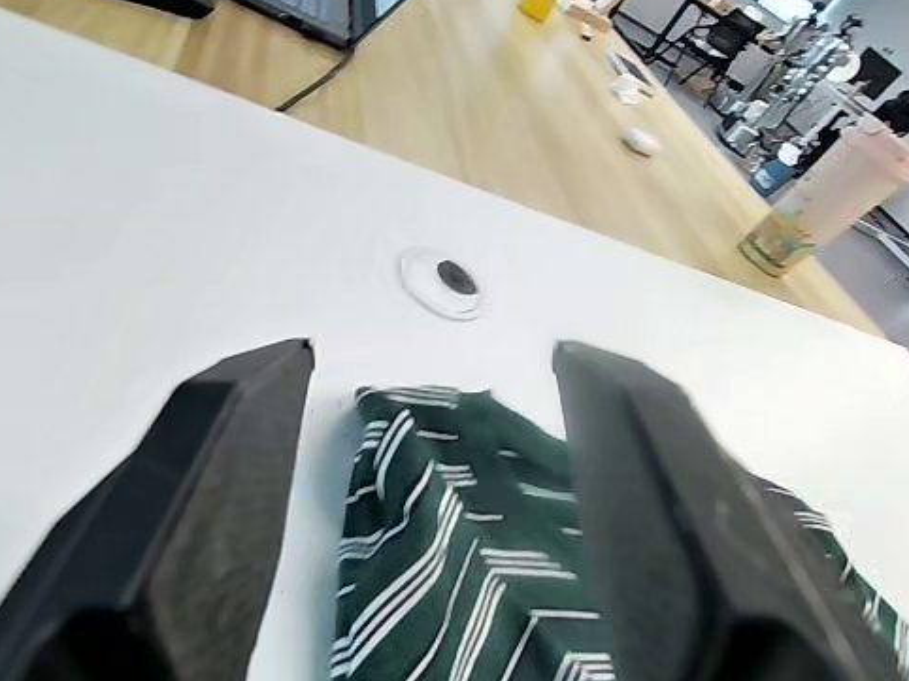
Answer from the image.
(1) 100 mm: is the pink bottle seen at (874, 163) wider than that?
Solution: no
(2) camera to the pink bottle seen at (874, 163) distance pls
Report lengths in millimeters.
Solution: 564 mm
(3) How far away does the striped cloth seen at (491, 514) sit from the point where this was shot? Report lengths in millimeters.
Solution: 237 mm
